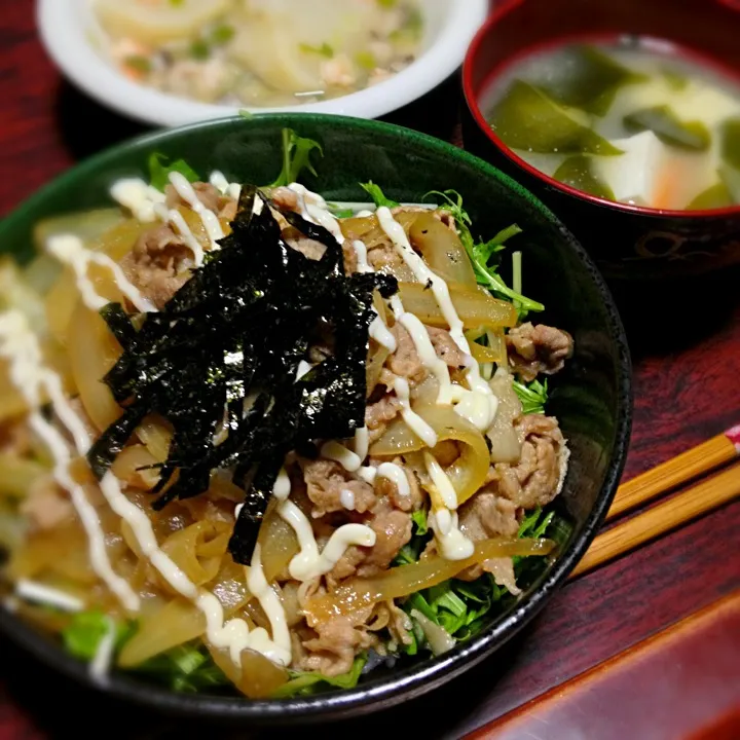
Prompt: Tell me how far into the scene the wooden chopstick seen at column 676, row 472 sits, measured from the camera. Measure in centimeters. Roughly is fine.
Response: 32 cm

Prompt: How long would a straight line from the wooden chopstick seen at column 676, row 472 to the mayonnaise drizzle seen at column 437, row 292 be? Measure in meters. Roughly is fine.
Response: 0.09 m

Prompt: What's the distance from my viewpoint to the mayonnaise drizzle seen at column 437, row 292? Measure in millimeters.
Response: 297 mm

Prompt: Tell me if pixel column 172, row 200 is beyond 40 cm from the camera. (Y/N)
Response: N

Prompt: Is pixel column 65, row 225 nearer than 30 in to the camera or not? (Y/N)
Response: Y

